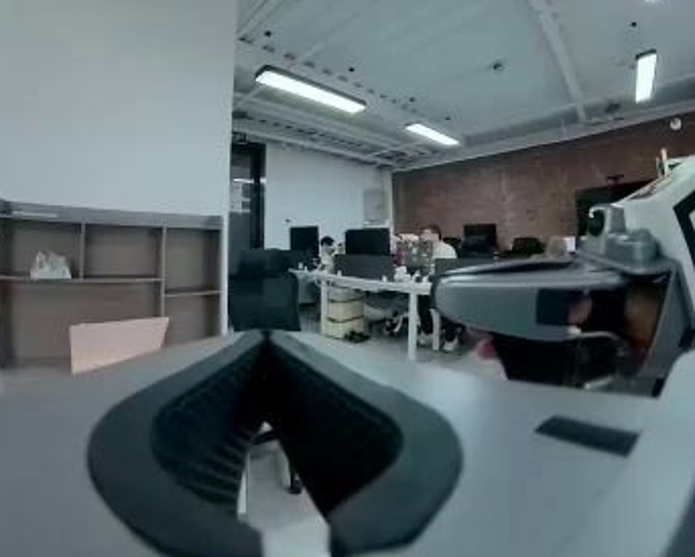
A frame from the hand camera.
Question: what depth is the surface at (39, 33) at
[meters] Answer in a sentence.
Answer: From the lens, the surface at (39, 33) is about 0.553 m away.

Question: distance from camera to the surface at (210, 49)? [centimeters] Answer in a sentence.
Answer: The distance between the lens and the surface at (210, 49) is 112.9 cm.

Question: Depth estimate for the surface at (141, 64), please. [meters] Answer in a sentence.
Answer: The surface at (141, 64) lies at roughly 0.910 m from the camera.

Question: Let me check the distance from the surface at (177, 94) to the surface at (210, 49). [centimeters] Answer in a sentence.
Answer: The vector from the surface at (177, 94) to the surface at (210, 49) has a length of 33.5 cm.

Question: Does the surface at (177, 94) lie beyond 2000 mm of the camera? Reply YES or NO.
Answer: NO

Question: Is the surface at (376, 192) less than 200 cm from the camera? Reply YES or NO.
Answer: NO

